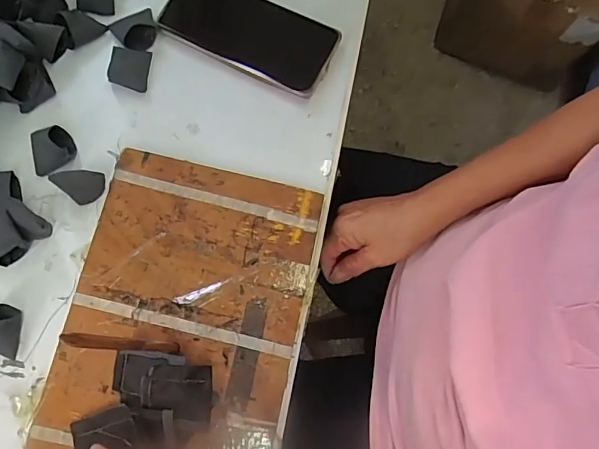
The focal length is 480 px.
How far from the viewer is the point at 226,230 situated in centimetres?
39.0

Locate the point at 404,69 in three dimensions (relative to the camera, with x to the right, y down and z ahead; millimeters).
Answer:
(273, -418, 1367)

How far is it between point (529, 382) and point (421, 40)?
128.5cm

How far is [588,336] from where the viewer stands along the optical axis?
0.243m

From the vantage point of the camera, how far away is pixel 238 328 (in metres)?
0.368

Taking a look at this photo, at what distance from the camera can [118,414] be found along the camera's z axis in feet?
1.084

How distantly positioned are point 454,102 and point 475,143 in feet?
0.405

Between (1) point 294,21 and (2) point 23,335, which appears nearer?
(2) point 23,335

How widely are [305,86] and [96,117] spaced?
7.54 inches

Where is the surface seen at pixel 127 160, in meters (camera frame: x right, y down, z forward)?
(-0.149, -0.055, 0.393)

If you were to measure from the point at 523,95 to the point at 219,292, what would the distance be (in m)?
1.241

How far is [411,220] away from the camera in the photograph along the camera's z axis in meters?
0.421

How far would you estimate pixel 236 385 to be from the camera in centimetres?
35.7

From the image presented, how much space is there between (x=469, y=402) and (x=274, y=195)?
0.683 ft

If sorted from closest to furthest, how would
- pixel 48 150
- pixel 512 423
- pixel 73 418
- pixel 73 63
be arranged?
pixel 512 423, pixel 73 418, pixel 48 150, pixel 73 63

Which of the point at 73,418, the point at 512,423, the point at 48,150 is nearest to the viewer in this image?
the point at 512,423

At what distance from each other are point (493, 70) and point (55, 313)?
1287 millimetres

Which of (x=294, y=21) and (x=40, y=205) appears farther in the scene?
(x=294, y=21)

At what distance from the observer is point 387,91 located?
1345 millimetres

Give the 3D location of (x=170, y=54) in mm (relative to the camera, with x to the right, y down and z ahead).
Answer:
(-123, -159, 437)

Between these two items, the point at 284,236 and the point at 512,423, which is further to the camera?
the point at 284,236

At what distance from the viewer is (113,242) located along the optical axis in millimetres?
372

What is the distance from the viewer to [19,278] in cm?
36.3
